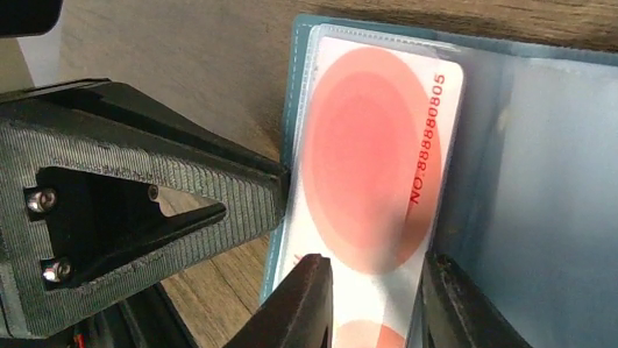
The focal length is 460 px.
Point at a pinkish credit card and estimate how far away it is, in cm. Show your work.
Location: (381, 112)
Opposite edges: (333, 337), (393, 50)
Size in pixels = √((393 − 333)² + (337 − 50)²) = 293 px
Physical size ≈ 7.3 cm
Depth = focal length × physical size ÷ size in pixels = 460 × 7.3 ÷ 293 = 11.5 cm
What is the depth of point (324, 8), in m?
0.145
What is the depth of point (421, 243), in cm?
9.7
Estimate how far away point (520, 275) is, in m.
0.091
